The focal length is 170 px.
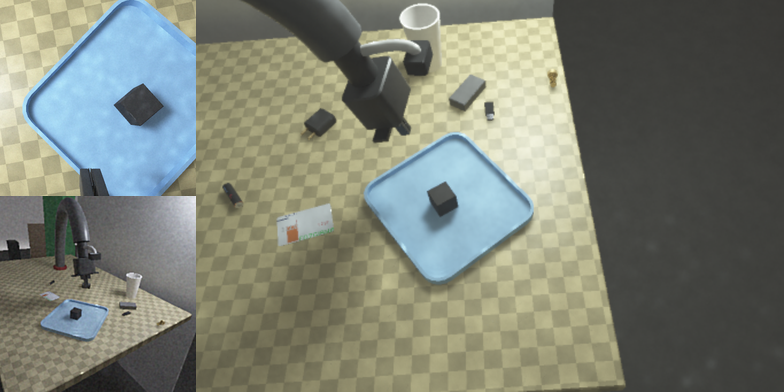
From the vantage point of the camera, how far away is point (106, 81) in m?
0.226

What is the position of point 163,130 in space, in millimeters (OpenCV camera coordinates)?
(81, 44, 228)

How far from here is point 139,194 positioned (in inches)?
8.41

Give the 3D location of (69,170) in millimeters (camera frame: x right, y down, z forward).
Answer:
(-38, 95, 207)

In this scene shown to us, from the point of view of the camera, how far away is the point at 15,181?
19.5 cm

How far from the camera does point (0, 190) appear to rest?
19.1 cm

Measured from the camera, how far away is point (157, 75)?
0.776 ft

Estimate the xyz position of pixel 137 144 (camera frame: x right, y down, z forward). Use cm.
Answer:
(4.8, 6.1, 22.1)

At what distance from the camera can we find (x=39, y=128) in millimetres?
199

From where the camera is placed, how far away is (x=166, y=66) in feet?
0.787

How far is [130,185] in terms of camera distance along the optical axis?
0.213m

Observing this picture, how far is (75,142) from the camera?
210mm
